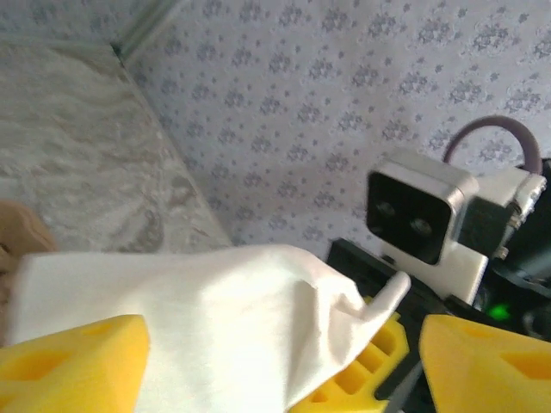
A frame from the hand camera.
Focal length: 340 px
Prompt: To reach the brown cup carrier at (x=23, y=234) from the image centre, should the gripper move towards or away from the image's left edge?
A: away from
B: towards
Response: B

Prompt: If the image were mirrored left to right before planning, on which side, right or left, would the brown cup carrier at (x=23, y=234) appear?
A: right
B: left
Response: A

